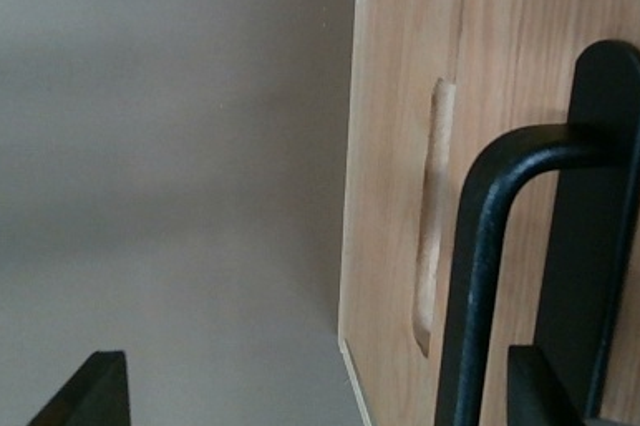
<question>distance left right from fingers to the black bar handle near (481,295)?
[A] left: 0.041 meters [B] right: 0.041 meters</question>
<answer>B</answer>
